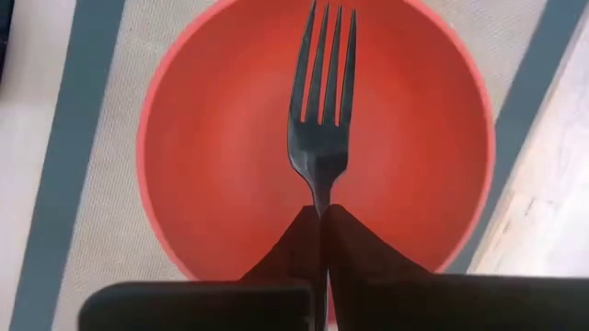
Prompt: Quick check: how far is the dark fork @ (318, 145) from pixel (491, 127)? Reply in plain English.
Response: My estimate is 2.8 in.

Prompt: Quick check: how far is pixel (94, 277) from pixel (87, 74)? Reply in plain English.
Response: My estimate is 5.1 in.

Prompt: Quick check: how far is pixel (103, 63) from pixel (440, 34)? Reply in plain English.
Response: My estimate is 7.0 in.

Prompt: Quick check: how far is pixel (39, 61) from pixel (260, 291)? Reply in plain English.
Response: My estimate is 8.3 in.

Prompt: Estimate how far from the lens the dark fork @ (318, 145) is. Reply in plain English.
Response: Approximately 4.6 in.

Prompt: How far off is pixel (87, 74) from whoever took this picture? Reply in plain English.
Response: It's roughly 6.8 in from the lens.

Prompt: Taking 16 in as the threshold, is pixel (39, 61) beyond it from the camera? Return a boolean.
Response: False

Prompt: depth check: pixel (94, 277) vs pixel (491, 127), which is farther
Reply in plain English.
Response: Pixel (94, 277) is farther.

